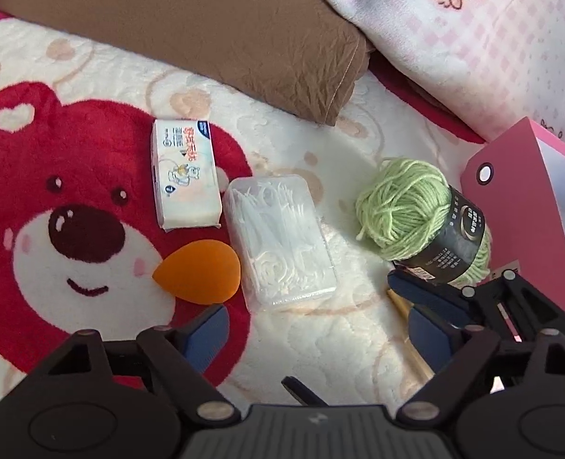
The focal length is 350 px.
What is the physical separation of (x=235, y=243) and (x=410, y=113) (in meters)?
0.25

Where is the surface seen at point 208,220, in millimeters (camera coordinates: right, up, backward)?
(-48, 6, -224)

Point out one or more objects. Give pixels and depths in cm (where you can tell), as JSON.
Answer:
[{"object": "clear floss-pick box", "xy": [280, 239]}, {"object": "pink box", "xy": [524, 220], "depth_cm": 25.6}]

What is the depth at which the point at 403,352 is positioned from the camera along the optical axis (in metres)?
0.25

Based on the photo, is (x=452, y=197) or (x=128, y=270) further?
(x=452, y=197)

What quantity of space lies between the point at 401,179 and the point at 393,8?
0.485 ft

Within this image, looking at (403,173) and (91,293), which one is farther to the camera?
(403,173)

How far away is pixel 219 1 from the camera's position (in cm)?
23.3

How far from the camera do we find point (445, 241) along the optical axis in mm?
231

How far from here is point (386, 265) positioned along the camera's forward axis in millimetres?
276

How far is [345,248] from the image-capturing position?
270mm

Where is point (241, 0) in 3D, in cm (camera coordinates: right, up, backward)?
(-3.7, 18.2, -23.5)

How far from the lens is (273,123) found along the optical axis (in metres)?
0.29

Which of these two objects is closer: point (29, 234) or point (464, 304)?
point (464, 304)

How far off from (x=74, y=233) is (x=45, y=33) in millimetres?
209

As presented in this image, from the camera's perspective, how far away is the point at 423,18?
24.0cm

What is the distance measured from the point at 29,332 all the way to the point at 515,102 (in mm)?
520

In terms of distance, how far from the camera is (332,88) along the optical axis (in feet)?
0.91
